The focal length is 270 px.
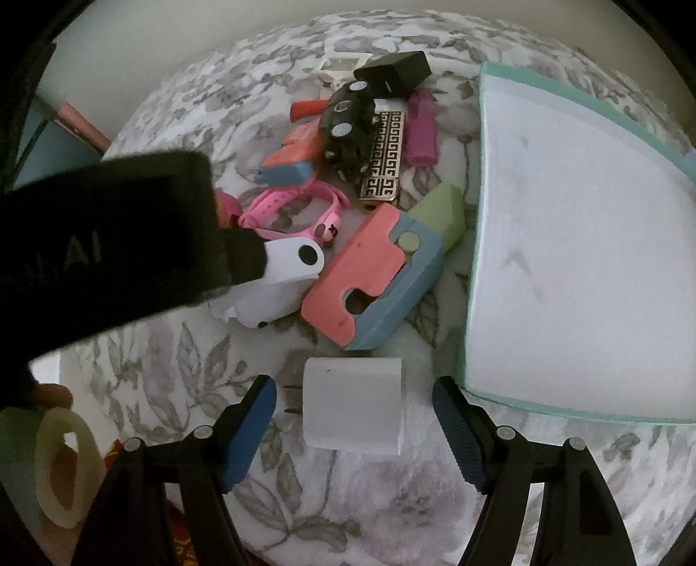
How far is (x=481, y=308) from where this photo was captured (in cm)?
12.0

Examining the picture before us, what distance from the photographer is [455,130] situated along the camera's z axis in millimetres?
147

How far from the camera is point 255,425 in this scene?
0.09m

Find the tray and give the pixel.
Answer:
(471, 278)

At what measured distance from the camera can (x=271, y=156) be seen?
0.13 m

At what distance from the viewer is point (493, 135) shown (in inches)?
5.37

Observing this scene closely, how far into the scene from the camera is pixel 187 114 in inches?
10.03

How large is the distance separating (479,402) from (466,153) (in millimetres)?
149

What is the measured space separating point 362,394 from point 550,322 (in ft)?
0.33

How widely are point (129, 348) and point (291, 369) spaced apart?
0.18m

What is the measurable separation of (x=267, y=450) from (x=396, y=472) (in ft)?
0.24

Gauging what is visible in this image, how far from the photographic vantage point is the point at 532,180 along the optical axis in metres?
0.12

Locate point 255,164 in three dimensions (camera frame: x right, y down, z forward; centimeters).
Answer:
(-7.7, -11.4, 18.2)

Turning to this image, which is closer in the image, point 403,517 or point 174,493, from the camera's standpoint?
point 403,517

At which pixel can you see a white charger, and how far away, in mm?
[353,406], 105 mm

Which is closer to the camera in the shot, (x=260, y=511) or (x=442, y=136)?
(x=260, y=511)

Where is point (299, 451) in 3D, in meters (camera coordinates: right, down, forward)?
(-0.029, 0.079, 0.129)

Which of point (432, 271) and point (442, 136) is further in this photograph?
point (442, 136)

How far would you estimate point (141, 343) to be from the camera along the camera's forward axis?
17.7 centimetres
